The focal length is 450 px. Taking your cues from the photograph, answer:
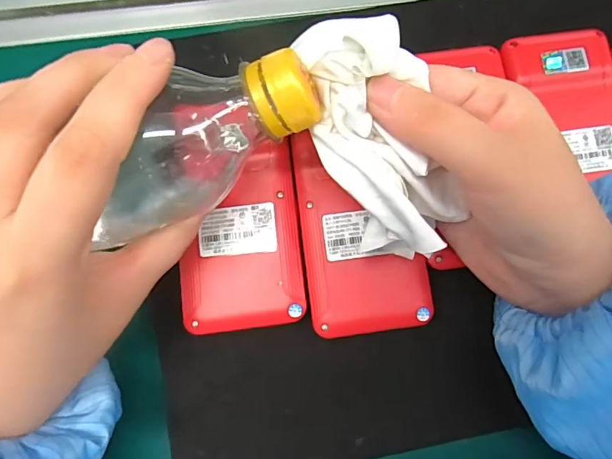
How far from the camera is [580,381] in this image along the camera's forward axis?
15.3 cm

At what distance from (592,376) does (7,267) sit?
0.19m

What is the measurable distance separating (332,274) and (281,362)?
5.2 centimetres

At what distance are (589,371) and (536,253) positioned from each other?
0.04 metres

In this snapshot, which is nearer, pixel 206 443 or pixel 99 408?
pixel 99 408

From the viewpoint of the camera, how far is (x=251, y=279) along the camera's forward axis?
9.06 inches

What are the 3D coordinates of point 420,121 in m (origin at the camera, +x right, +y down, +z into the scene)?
(0.041, -0.039, 0.156)

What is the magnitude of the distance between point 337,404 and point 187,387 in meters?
0.08

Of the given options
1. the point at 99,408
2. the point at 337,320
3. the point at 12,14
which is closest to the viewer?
the point at 99,408

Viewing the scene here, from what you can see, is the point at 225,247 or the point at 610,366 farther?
the point at 225,247

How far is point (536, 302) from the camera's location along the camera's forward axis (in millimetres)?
182

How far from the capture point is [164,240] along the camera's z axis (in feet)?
0.65

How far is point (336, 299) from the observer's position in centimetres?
22.5

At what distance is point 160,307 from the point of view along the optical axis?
0.24 metres

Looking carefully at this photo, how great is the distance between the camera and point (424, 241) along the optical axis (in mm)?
169

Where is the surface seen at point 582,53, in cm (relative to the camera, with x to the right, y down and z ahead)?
(15.2, -9.6, 22.9)

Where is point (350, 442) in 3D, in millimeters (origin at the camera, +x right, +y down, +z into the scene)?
(23, 107, 230)

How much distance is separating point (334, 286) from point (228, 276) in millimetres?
54

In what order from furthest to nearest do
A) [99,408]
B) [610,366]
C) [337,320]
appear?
[337,320], [99,408], [610,366]

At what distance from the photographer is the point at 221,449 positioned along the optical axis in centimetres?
23.5

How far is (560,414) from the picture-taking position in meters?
0.16

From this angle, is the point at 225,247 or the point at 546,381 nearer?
the point at 546,381
